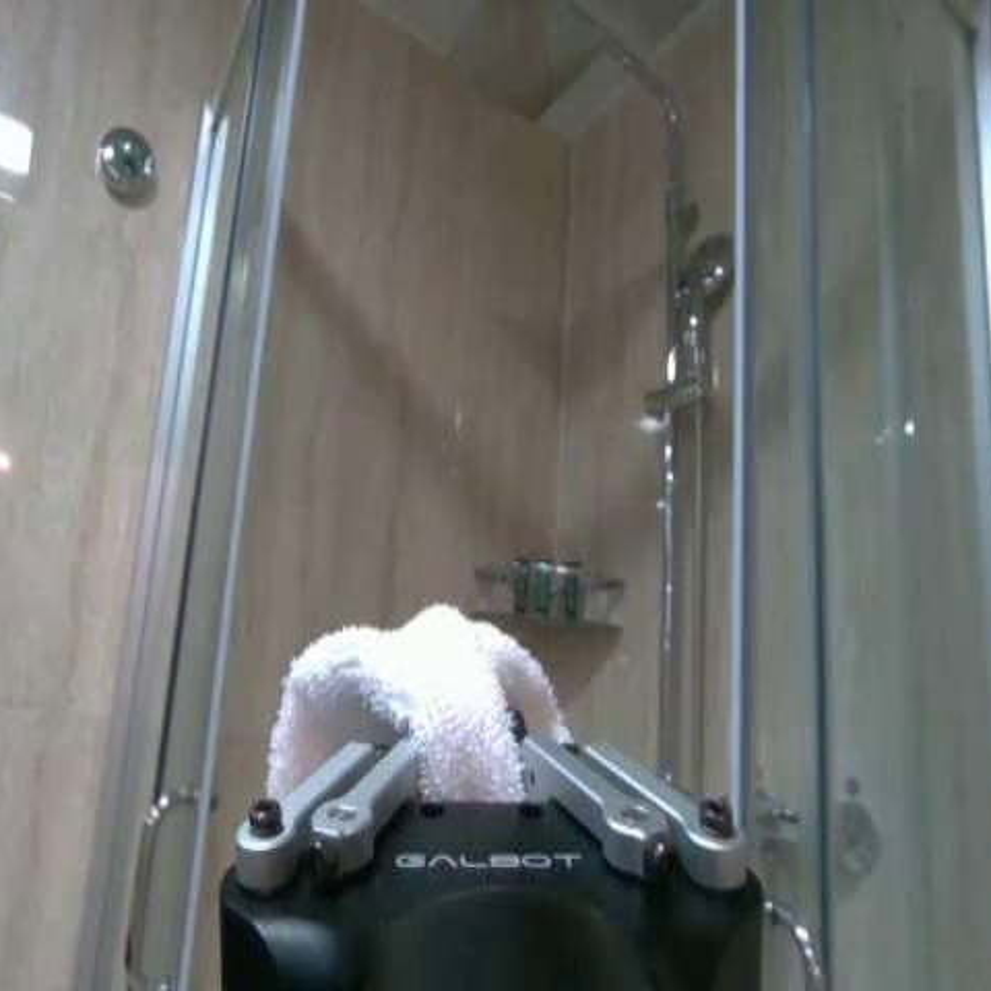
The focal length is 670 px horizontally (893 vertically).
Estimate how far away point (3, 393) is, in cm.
106.5
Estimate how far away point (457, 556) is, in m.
1.369
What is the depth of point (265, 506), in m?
1.206
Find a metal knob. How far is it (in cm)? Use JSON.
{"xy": [124, 155], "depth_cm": 118.7}
